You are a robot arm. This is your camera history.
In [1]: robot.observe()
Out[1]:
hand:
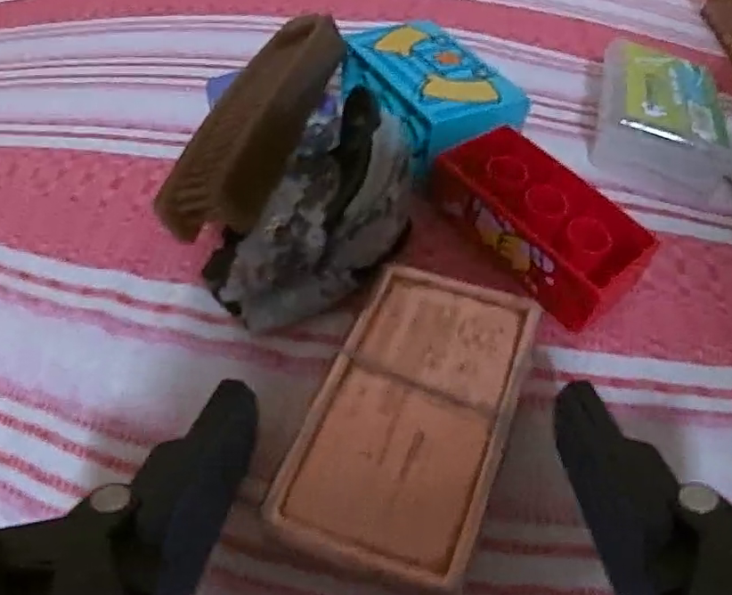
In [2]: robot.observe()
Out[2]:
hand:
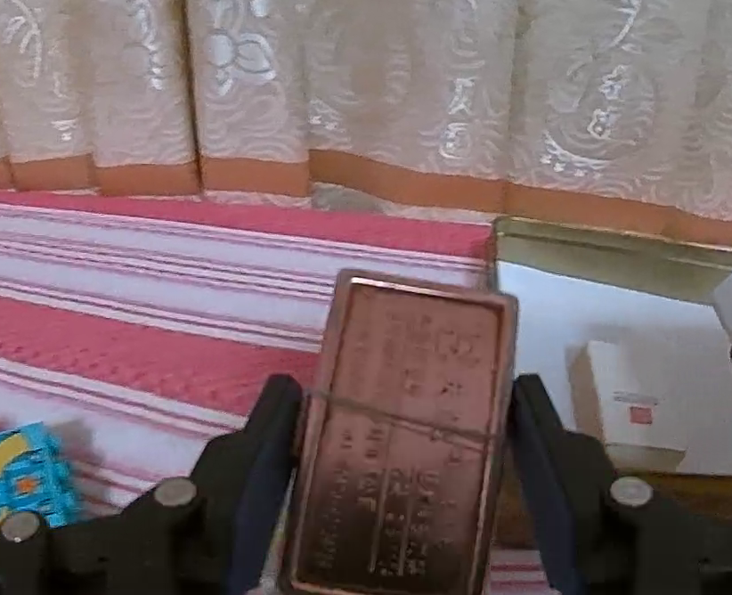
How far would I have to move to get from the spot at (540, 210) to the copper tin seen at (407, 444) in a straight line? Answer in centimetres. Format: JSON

{"result_cm": 36.8}

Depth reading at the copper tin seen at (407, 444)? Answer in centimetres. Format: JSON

{"result_cm": 10.6}

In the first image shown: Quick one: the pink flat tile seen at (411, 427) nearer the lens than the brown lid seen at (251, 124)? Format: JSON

{"result": true}

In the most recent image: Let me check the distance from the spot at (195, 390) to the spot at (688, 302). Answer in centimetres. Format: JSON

{"result_cm": 32.8}

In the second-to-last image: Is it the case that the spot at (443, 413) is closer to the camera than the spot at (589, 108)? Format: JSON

{"result": true}

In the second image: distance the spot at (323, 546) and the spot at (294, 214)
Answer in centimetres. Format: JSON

{"result_cm": 34.3}

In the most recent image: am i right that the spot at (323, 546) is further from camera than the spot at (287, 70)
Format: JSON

{"result": false}

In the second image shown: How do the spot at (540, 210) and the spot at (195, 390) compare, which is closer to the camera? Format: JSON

{"result": "spot at (195, 390)"}

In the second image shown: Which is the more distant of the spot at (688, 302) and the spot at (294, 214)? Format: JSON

{"result": "spot at (294, 214)"}

